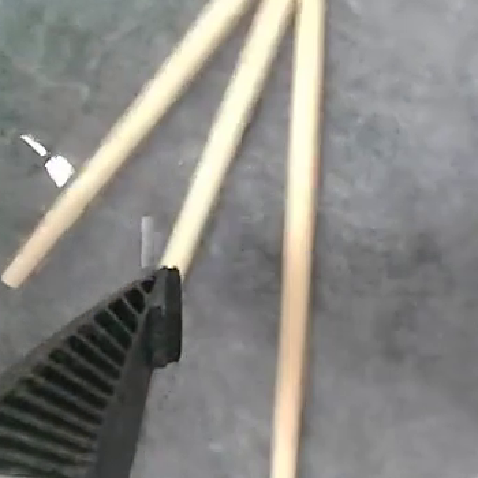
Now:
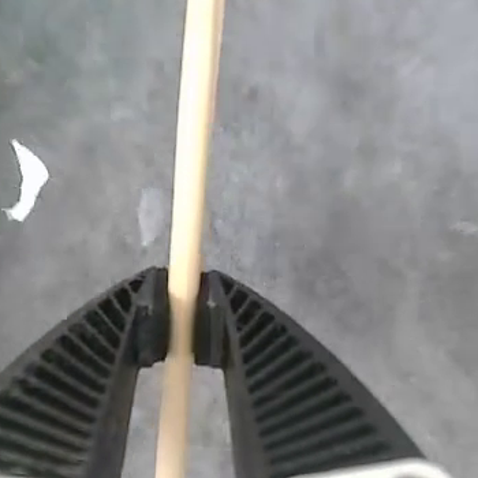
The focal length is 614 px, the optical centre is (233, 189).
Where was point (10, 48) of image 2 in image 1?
[51, 65]
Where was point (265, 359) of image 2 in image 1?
on the gripper
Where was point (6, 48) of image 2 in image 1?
[46, 65]
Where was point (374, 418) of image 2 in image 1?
on the gripper
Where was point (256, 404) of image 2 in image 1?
on the gripper
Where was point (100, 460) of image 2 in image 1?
on the gripper
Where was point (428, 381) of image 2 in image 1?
out of view
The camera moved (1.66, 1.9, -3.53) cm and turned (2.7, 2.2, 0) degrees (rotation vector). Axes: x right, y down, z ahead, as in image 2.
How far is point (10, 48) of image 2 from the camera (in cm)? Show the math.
In image 1: (51, 65)
Lens distortion: small
Without the rotation = (51, 65) rotated by (-2.7, -2.2, 0) degrees = (27, 94)
Disparity in y = 94 - 48 = 46 px
Pixels from centre = 94 - 189 = -95 px
Depth = (focal length · move down - pixels from centre · move ahead) / disparity = (614 · 1.9 - (-95) · (-3.53)) / 46 = (1166.6 - 335.35) / 46 = 831.25 / 46 = 18.1 cm
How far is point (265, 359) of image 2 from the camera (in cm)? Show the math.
In image 1: it moves with the camera, so can't triangulate
Depth ≈ 10.2 cm
